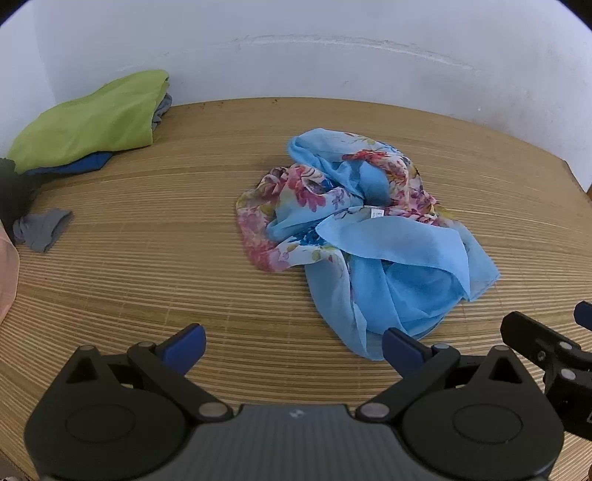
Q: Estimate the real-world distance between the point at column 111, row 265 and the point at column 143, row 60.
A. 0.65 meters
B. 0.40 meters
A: A. 0.65 meters
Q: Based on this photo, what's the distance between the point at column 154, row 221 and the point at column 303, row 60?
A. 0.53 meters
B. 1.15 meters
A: A. 0.53 meters
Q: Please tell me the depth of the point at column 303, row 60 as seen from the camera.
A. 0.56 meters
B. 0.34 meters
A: A. 0.56 meters
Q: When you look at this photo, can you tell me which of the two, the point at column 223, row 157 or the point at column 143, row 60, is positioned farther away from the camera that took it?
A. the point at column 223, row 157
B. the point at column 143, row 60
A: B. the point at column 143, row 60
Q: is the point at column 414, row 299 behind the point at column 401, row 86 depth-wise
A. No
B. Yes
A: A. No
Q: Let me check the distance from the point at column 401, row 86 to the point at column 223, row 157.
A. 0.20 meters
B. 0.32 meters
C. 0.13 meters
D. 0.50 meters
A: D. 0.50 meters
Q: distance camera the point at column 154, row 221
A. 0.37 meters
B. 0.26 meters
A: A. 0.37 meters
